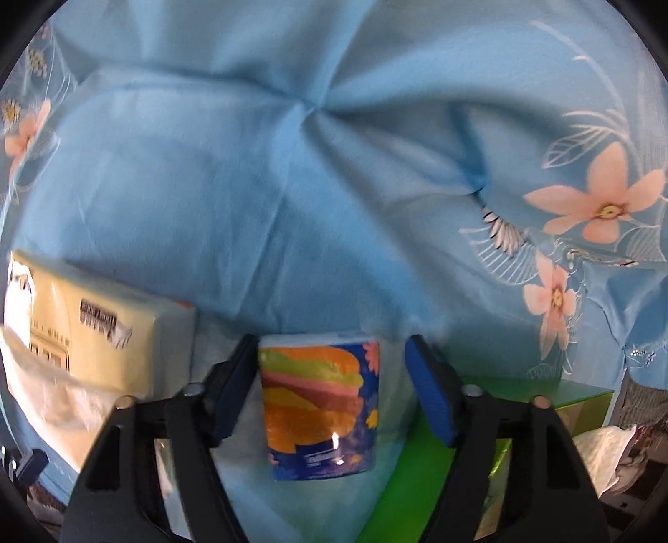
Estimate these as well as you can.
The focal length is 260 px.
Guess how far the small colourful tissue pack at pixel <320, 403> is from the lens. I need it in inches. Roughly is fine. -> About 4 in from the camera.
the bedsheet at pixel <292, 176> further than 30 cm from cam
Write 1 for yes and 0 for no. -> 0
